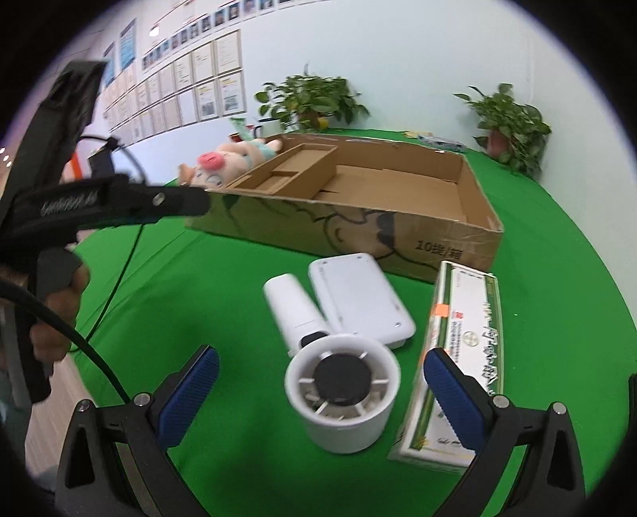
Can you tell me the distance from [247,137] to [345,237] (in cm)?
64.2

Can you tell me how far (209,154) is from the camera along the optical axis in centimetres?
29.7

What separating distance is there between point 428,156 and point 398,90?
0.844 meters

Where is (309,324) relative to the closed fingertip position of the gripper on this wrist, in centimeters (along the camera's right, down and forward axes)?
(-1.0, -0.1, 3.9)

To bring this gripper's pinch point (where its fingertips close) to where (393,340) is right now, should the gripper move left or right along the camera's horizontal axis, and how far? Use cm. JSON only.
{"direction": "right", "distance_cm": 5.3}

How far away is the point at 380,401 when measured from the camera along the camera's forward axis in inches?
4.16

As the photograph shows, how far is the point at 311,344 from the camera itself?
0.446 ft

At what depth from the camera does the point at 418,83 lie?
86.1cm

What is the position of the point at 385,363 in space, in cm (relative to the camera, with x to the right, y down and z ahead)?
(3.4, 4.8, 12.2)

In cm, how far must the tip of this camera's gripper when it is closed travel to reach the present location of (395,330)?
7.2

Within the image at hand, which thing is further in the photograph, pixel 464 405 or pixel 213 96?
pixel 213 96

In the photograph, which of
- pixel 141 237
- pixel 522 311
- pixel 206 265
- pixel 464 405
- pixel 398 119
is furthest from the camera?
pixel 398 119

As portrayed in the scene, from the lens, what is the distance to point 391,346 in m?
0.178

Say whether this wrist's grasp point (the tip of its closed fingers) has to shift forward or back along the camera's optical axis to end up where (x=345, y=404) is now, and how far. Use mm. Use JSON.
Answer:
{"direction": "back", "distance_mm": 24}

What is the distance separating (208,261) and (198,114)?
186.7cm

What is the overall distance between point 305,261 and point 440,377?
211mm

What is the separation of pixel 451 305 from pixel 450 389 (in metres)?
0.114

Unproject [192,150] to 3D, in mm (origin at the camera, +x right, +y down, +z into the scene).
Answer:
(-1090, -1050, 1663)

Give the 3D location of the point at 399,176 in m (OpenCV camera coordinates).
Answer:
(0.166, -0.209, 0.475)

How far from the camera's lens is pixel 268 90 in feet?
3.325

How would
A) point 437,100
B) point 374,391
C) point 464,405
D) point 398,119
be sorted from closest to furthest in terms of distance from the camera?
point 464,405
point 374,391
point 437,100
point 398,119

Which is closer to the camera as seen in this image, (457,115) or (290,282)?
(290,282)

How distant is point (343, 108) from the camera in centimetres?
100.9

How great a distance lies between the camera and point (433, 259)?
0.226 m

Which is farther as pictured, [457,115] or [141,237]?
[457,115]

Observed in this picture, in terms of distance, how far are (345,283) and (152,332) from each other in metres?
0.202

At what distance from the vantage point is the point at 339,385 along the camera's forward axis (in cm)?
11.3
